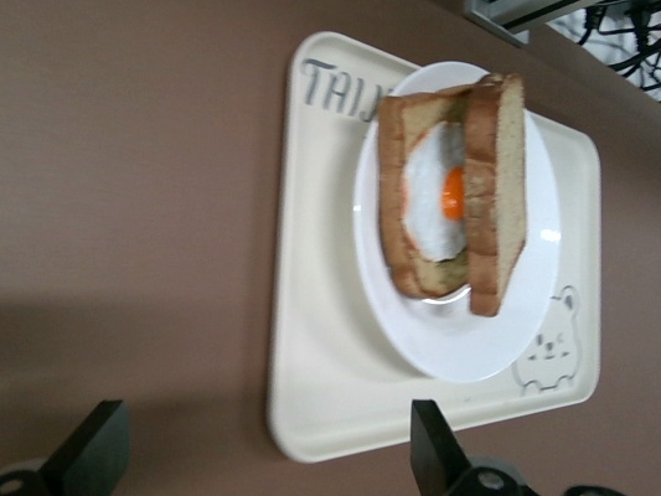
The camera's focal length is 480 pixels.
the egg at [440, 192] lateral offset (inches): 4 to the right
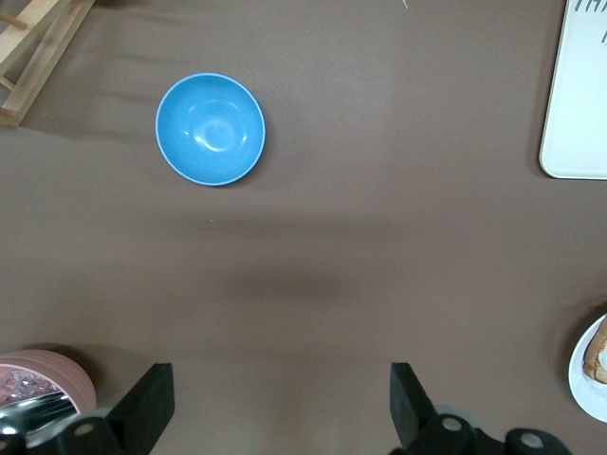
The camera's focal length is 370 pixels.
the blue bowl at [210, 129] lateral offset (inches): 5 to the left
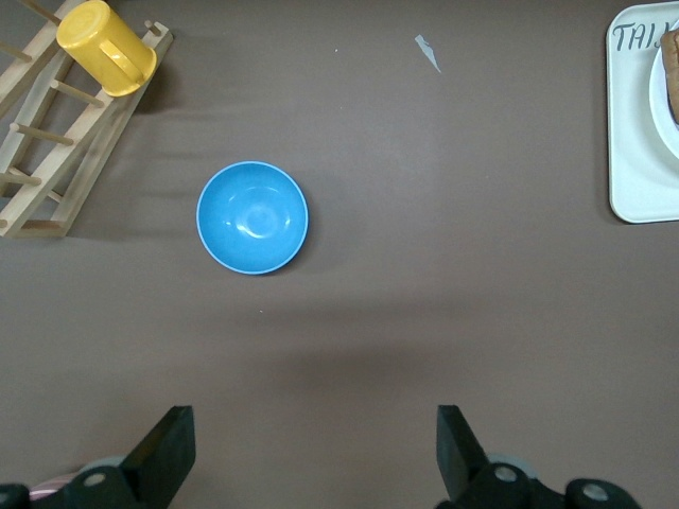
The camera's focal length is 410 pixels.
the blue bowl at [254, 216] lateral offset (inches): 4 to the left
